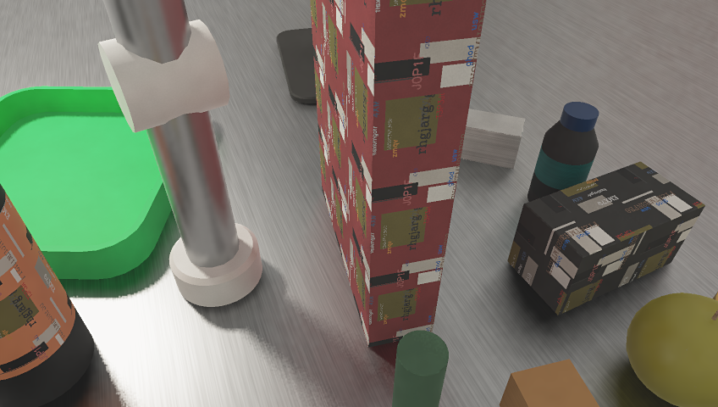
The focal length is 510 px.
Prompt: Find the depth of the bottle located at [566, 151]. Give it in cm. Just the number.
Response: 45.9

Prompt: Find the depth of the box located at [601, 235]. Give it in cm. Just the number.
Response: 38.7

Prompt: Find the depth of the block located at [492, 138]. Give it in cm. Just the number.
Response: 54.7

